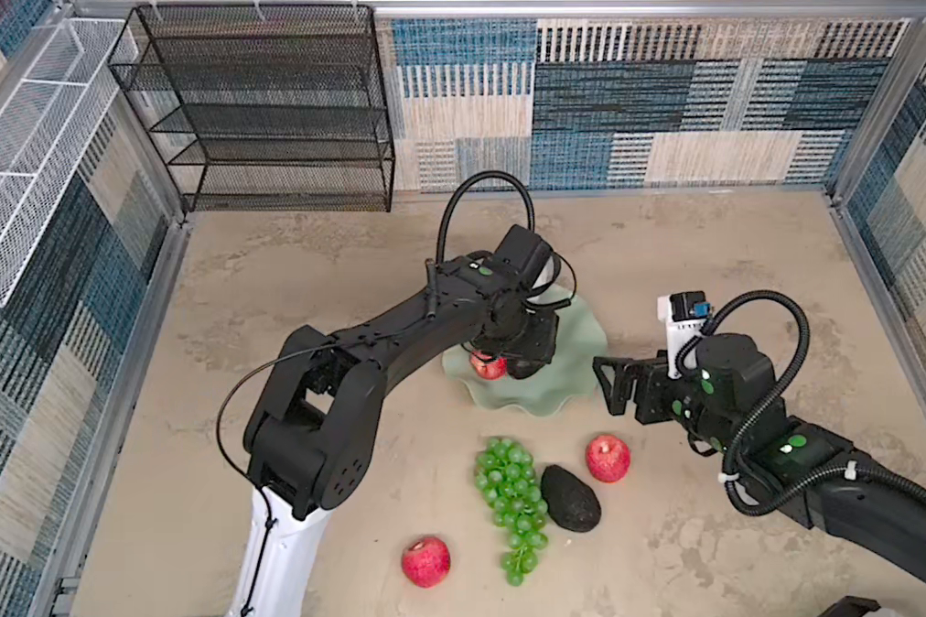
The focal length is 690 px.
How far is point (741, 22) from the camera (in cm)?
102.5
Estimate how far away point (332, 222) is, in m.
1.20
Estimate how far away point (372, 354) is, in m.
0.58
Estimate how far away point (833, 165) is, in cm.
123.6
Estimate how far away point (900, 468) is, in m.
0.92
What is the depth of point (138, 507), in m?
0.90
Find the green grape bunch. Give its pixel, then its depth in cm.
(509, 482), 86.8 cm
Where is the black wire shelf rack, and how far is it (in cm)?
(253, 108), 112.9 cm
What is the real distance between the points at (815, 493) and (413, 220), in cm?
78.7
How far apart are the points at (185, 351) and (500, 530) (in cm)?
54.3
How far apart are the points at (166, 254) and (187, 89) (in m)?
0.31
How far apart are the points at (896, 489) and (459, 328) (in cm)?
39.4
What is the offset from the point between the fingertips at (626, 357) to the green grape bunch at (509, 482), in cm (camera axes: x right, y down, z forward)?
-14.3, 15.9, 1.5
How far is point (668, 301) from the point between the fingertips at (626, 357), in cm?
12.1
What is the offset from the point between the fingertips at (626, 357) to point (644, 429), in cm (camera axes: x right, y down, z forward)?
4.5, 11.3, 9.9
